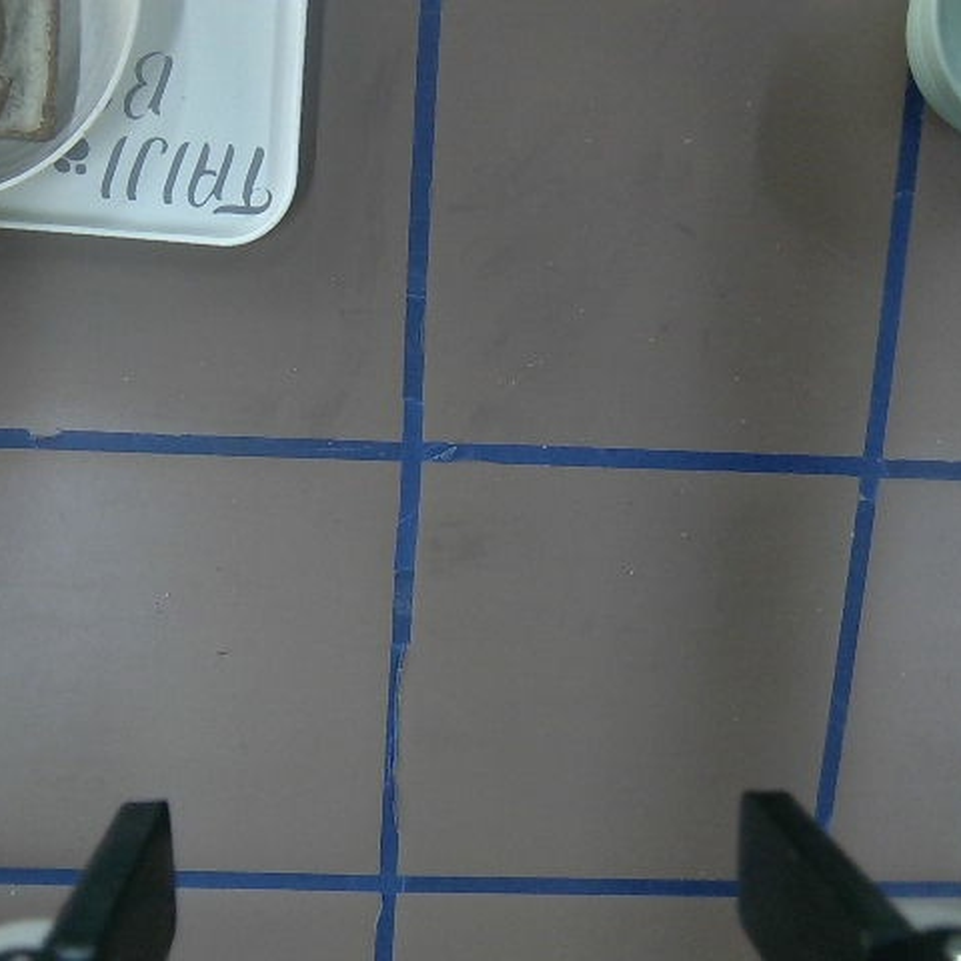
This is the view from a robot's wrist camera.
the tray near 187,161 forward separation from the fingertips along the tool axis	301 millimeters.
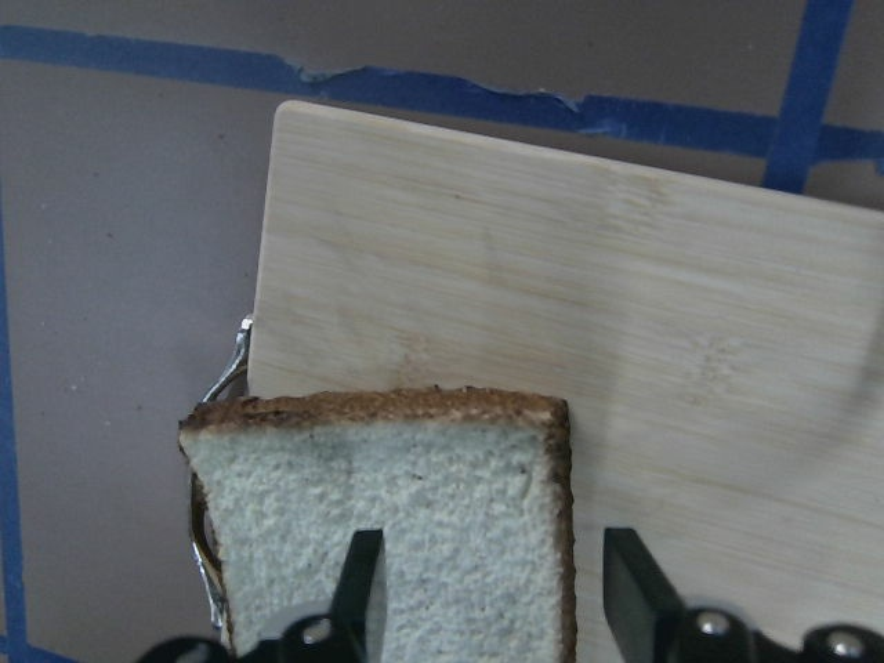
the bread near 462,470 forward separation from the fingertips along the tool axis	8 millimeters.
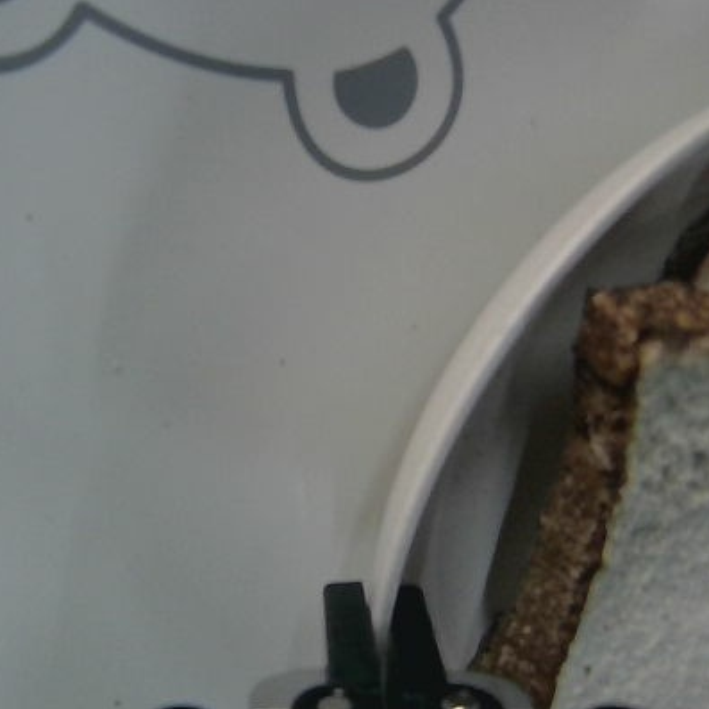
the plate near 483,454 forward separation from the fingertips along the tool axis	16 millimeters.
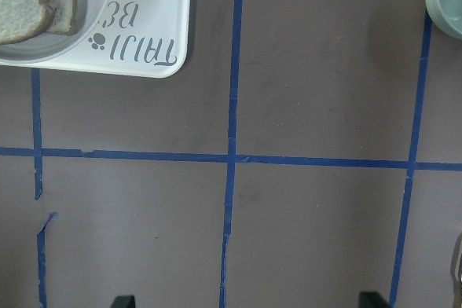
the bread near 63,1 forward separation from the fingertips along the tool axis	238 millimeters.
